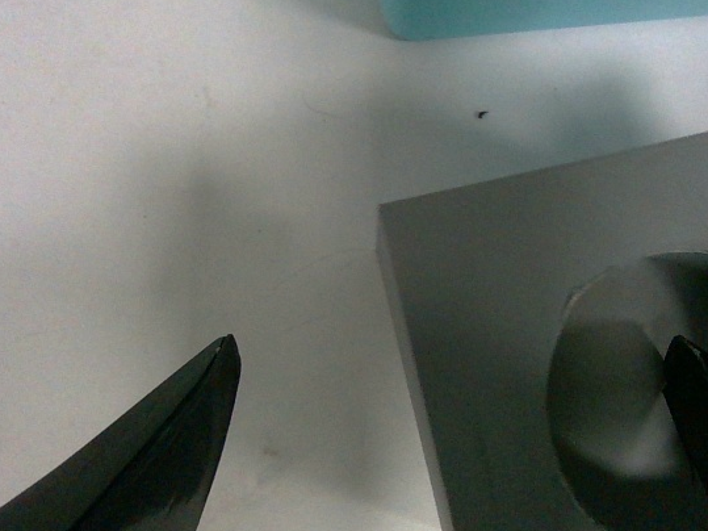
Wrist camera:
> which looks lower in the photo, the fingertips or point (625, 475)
point (625, 475)
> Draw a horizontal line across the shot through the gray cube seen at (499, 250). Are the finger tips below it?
yes
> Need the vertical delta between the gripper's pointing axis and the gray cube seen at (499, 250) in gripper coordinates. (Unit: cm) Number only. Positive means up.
+2.0
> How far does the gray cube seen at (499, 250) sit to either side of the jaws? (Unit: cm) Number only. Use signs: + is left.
-1.0
